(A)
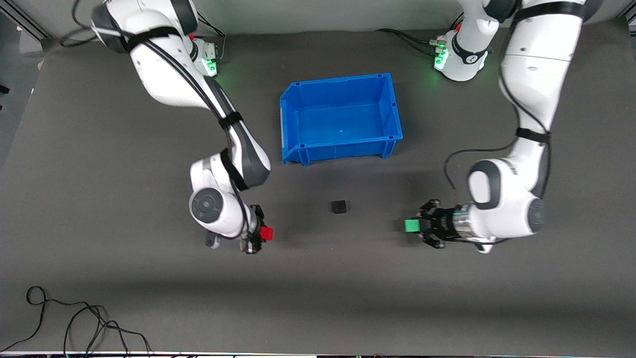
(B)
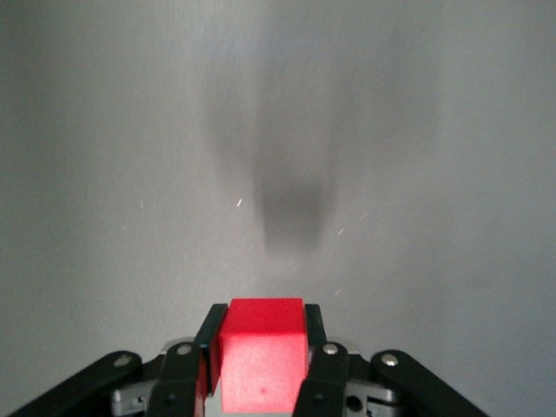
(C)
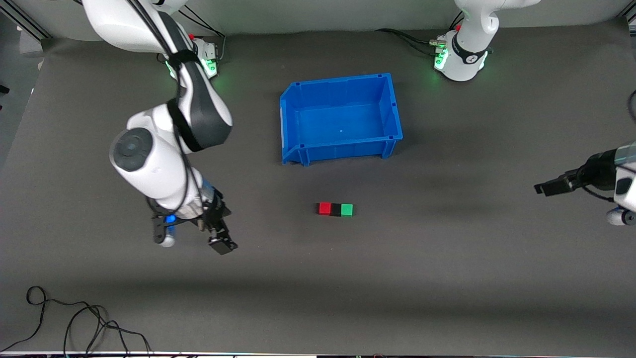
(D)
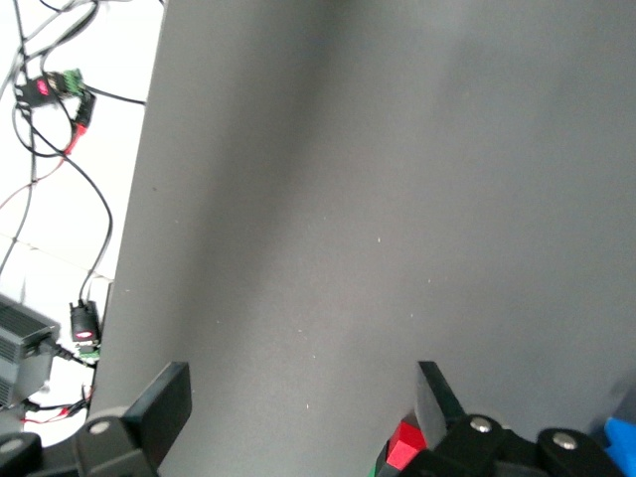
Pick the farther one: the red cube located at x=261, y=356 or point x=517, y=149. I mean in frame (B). Point x=517, y=149.
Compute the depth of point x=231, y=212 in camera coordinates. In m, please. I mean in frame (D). Approximately 0.449m.
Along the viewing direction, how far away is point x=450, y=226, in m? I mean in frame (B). Approximately 0.226m.
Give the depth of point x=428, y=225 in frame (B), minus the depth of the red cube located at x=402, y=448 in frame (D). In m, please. -0.192m.
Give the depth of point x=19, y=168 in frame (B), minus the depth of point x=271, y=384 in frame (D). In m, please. -0.271m.
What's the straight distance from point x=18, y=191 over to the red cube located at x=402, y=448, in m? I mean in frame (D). Approximately 0.606m.
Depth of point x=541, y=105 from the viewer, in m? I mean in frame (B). Approximately 0.208m.
